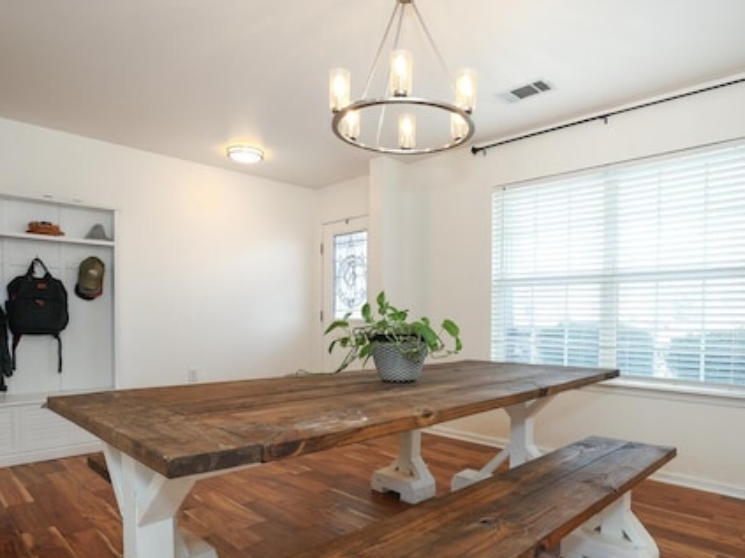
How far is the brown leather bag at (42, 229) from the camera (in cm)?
358.0
